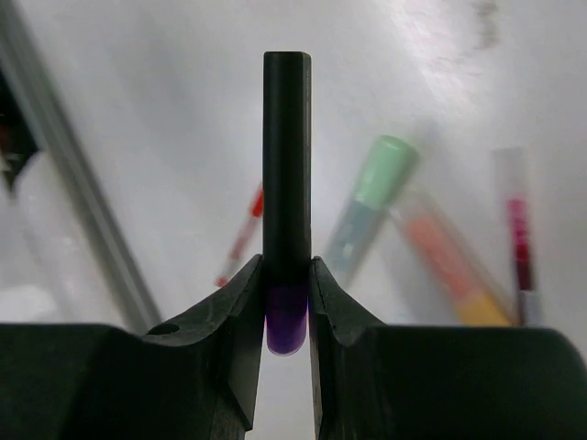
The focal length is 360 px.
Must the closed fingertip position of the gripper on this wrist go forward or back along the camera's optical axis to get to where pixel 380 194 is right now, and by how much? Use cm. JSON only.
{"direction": "forward", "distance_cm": 7.8}

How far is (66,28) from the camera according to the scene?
383 millimetres

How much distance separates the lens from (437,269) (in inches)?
8.97

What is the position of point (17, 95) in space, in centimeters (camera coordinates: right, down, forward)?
(-36.0, -15.4, 45.2)

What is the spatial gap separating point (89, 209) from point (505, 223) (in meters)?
0.437

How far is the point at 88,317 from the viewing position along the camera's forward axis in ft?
1.520

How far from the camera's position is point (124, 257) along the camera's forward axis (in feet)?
1.339

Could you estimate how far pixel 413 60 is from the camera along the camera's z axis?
217mm

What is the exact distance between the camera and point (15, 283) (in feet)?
1.876

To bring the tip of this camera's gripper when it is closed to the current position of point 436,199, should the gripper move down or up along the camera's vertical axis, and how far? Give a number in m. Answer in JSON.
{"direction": "up", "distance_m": 0.030}

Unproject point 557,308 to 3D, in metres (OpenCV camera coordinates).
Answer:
(0.145, 0.052, 0.202)

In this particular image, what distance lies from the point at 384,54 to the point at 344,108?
0.041 metres

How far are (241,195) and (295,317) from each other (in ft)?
0.748

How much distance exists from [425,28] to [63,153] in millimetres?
431

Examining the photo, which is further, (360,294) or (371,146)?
(360,294)

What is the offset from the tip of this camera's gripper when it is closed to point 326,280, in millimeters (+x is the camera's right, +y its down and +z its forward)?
(13, 0, -40)

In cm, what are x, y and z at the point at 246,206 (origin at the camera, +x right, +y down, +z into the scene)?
(-4.6, -0.9, 30.2)

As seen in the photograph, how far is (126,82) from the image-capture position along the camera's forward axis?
35.0 centimetres

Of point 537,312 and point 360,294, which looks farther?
point 360,294

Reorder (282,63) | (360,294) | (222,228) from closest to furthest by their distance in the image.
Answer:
(282,63), (360,294), (222,228)

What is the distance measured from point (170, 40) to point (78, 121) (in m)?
0.173

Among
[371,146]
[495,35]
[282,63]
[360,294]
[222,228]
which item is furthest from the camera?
[222,228]

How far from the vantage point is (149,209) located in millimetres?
367

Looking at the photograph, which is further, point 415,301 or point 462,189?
point 415,301

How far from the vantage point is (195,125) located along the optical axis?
31.4 cm

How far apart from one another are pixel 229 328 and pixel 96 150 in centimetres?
39.5

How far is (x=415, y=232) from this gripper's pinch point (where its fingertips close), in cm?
11.4
